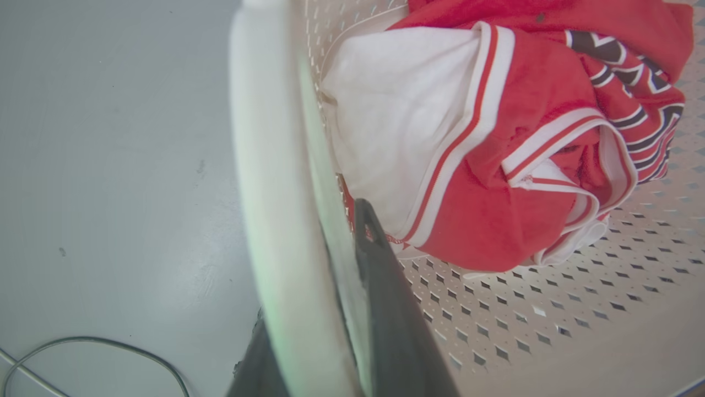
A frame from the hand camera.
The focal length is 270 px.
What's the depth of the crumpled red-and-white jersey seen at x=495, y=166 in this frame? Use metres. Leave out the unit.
0.191
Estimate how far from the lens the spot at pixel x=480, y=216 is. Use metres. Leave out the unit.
0.207
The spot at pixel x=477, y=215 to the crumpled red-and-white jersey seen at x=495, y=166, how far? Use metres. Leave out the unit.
0.040
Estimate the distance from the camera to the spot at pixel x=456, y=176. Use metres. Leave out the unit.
0.198
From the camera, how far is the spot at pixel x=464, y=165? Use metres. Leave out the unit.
0.198
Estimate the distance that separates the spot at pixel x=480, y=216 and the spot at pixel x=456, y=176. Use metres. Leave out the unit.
0.038
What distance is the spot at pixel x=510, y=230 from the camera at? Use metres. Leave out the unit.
0.202
